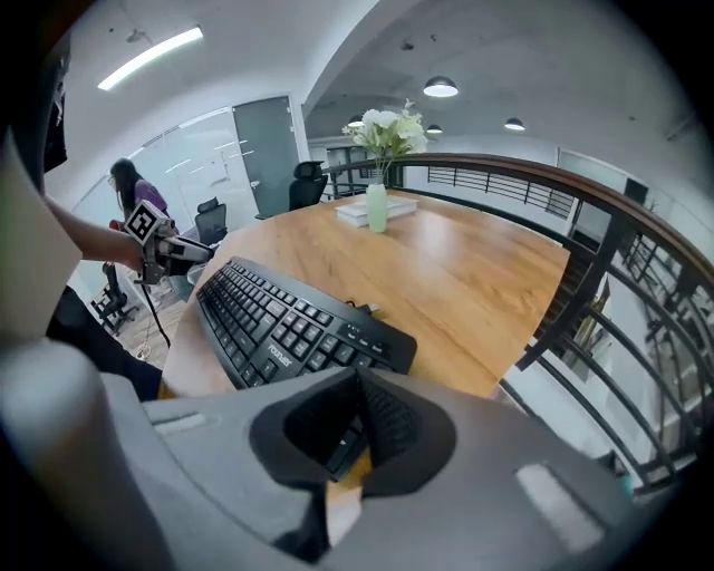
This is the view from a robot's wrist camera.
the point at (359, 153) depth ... 4.98 meters
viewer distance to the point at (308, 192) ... 1.45 meters
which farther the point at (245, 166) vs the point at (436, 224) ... the point at (245, 166)
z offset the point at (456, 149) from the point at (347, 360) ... 4.45 meters
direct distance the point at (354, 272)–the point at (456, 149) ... 7.35 meters
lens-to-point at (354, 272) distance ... 0.32 meters
